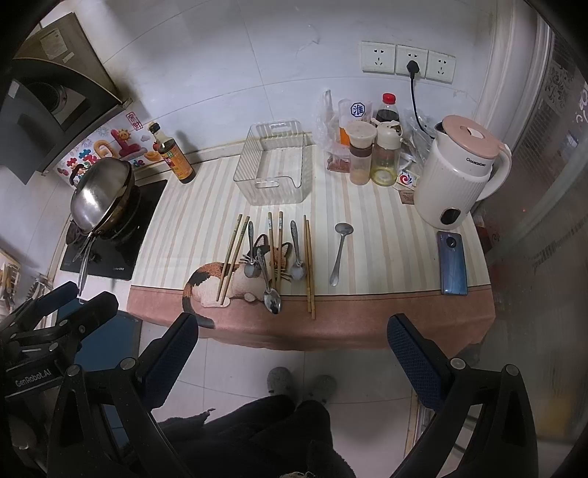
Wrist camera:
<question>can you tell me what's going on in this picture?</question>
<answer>it's a wide-angle view down at a kitchen table with spoons, chopsticks, a basket, some jars and bottles on it, with two black robot arms reaching in from the sides and a stove on the left.</answer>
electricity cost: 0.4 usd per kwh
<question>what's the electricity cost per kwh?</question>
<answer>it's 0.4 usd per kwh.</answer>
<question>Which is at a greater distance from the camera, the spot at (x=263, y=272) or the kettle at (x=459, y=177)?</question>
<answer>The spot at (x=263, y=272).</answer>
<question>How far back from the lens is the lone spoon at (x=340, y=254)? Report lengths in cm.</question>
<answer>Approximately 49.8 cm.</answer>
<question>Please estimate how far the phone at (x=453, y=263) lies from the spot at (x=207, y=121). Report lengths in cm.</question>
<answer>Approximately 77.5 cm.</answer>
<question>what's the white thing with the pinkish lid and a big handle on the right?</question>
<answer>it looks like an electric kettle or a big insulated jug.</answer>
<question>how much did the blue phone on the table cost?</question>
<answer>i can't tell what it cost from a photo.</answer>
